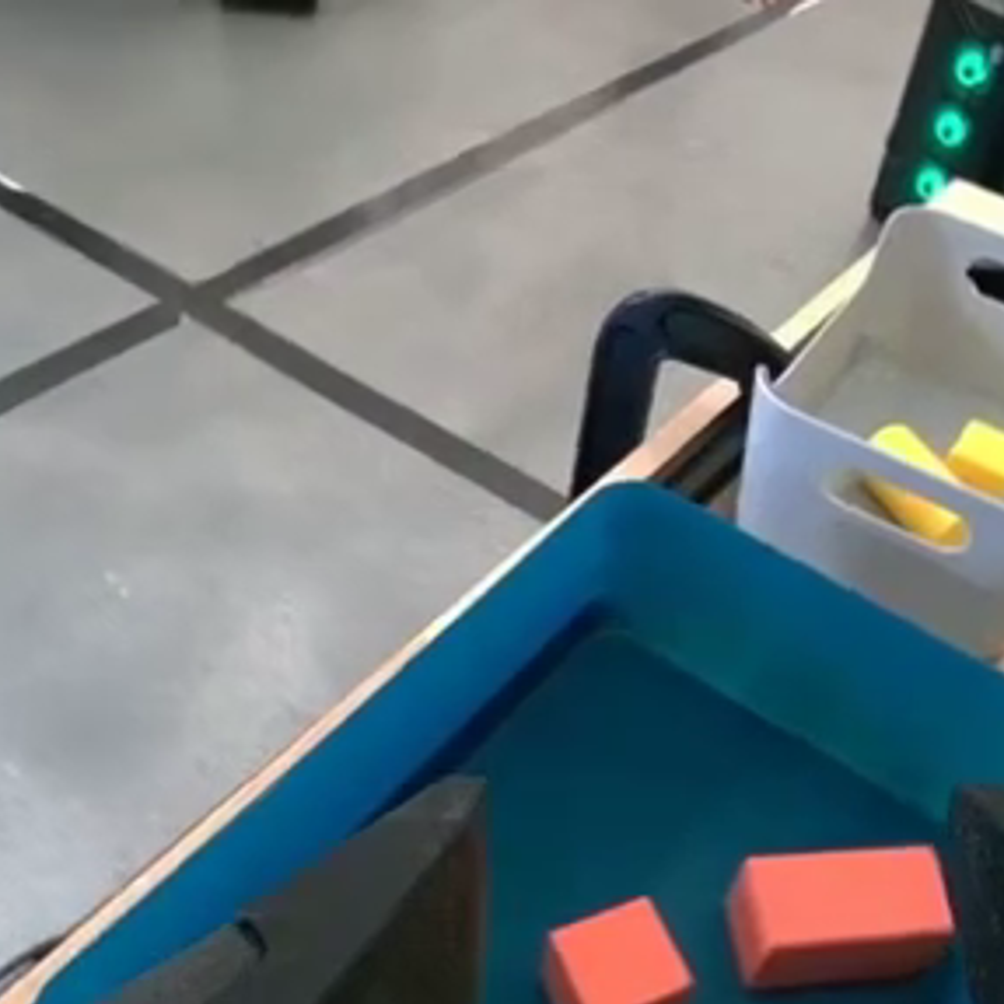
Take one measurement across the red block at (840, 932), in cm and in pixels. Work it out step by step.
Real span: about 3.8 cm
Opposite edges: (834, 851), (844, 980)
Apparent span = sqrt((844 - 834)^2 + (980 - 851)^2) = 129 px
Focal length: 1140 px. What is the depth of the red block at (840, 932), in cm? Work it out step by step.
Distance from the camera = focal length * real span / apparent span = 1140 * 3.8 / 129 = 33.6 cm
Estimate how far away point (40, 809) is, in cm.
126.3
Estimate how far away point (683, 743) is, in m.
0.398
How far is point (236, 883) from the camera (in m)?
0.294
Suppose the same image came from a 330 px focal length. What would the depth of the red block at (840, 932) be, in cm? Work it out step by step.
Distance from the camera = focal length * real span / apparent span = 330 * 3.8 / 129 = 9.7 cm
